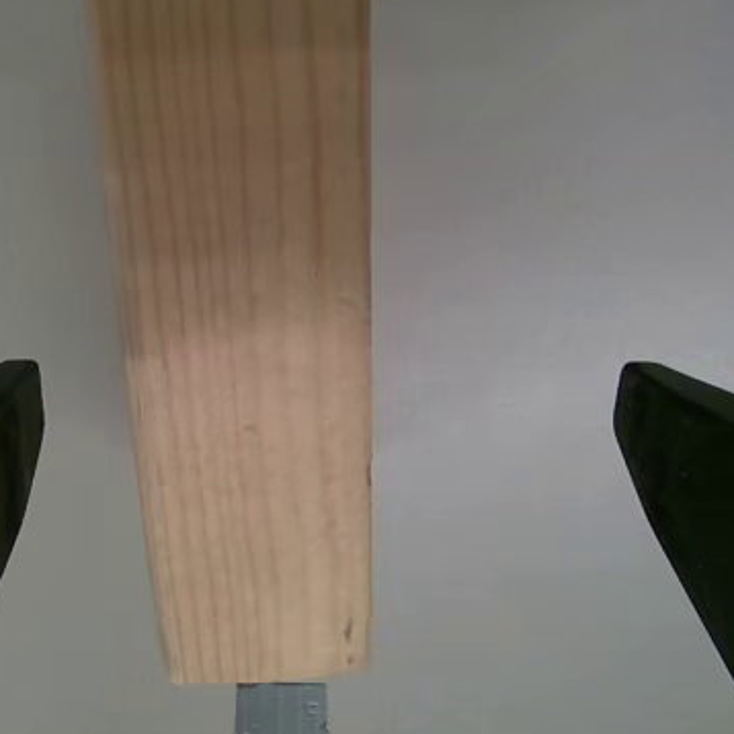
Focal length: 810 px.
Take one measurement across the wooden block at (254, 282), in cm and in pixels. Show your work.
Physical size ≈ 3.4 cm
Endpoints: (119, 294), (367, 273)
Size in the image = √((367 - 119)² + (294 - 273)²) = 249 px
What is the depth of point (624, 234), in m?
0.175
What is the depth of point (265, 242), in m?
0.110
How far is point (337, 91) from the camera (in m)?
0.103
